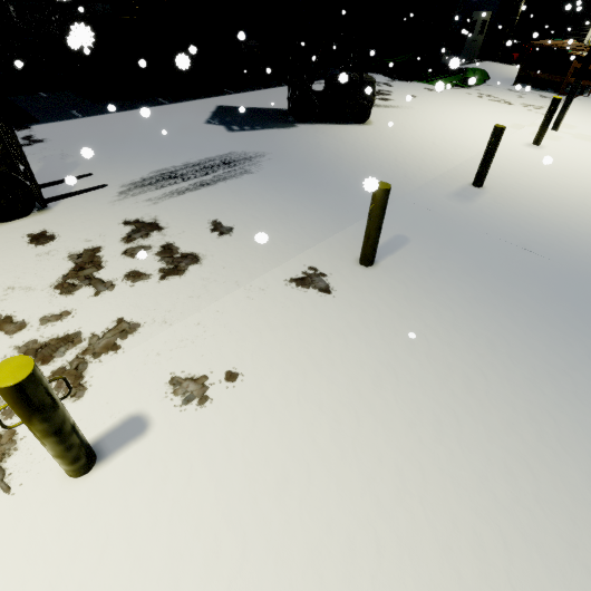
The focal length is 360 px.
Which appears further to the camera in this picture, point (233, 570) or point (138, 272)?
point (138, 272)

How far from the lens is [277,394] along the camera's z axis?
3337 mm

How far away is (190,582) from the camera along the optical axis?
235 cm

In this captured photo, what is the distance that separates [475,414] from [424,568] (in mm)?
1359

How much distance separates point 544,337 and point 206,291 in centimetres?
403

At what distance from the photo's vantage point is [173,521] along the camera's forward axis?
8.45ft

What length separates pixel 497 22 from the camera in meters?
21.4

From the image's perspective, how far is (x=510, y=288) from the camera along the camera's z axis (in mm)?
4633

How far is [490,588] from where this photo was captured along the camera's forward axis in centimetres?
236

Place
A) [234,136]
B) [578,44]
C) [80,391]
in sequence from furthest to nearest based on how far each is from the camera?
[578,44]
[234,136]
[80,391]

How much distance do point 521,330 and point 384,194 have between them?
87.8 inches

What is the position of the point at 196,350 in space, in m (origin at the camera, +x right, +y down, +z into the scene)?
(-1.00, 0.55, 3.68)

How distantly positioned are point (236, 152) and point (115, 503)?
730cm

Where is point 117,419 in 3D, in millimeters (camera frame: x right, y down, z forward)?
(-1491, 1035, 3102)

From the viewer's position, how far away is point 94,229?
5502mm

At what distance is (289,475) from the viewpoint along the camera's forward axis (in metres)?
2.83

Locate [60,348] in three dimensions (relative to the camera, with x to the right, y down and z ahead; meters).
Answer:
(-2.44, 0.54, 3.82)

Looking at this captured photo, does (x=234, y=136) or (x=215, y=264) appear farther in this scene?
(x=234, y=136)

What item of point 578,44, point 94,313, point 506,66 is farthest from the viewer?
point 506,66

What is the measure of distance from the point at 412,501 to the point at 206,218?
4.85 m

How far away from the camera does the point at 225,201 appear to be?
20.9 feet

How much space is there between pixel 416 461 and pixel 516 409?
1165 millimetres

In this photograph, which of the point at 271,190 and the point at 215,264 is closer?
the point at 215,264
